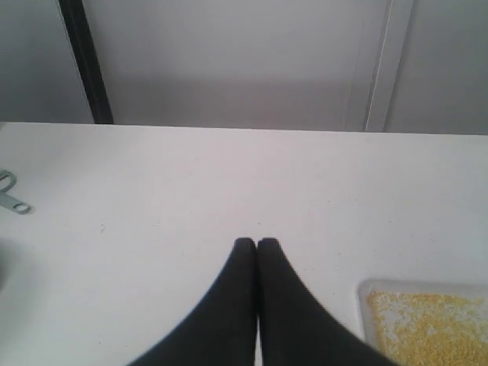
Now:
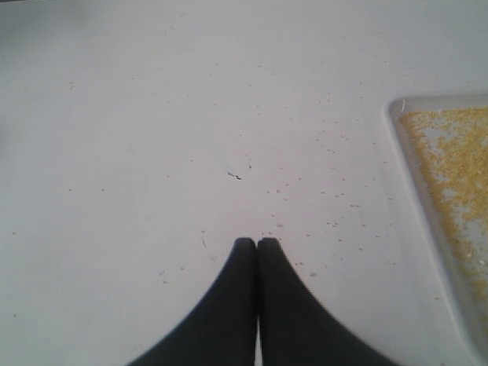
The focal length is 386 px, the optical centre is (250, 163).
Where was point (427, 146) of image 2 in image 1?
[385, 330]
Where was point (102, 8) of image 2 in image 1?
[134, 139]
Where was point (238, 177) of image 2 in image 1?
hidden
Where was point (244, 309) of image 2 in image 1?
on the gripper
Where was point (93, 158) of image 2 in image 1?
[121, 309]
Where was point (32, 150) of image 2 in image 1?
[72, 295]
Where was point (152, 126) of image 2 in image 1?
[170, 279]
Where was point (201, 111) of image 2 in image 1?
[210, 267]
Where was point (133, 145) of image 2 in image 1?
[154, 299]
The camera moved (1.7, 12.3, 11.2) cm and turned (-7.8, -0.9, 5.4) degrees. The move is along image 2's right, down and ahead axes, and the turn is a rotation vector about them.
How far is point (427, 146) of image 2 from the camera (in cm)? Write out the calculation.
Same point in image 1: (385, 330)
Lens distortion: small
Without the rotation = (385, 330) rotated by (7.8, 0.9, -5.4) degrees = (398, 259)
Shift in y = 259 - 146 = 113 px
Pixels from centre = 259 - 163 = 96 px
Depth = (focal length * move down - pixels from centre * move ahead) / shift = (386 * 12.3 - 96 * 11.2) / 113 = (4747.8 - 1075.2) / 113 = 3672.6 / 113 = 32.5 cm
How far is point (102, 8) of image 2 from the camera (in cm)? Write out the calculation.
Same point in image 1: (134, 139)
Lens distortion: small
Without the rotation = (134, 139) rotated by (7.8, 0.9, -5.4) degrees = (135, 97)
Shift in y = 97 - 8 = 89 px
Pixels from centre = 97 - 163 = -66 px
Depth = (focal length * move down - pixels from centre * move ahead) / shift = (386 * 12.3 - (-66) * 11.2) / 89 = (4747.8 - (-739.2)) / 89 = 5487 / 89 = 61.7 cm
